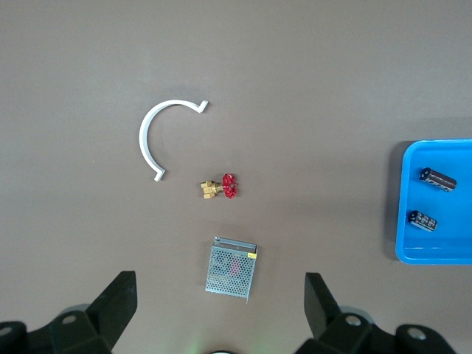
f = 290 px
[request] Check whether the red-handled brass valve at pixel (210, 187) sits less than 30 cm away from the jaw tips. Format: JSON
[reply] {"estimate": false}
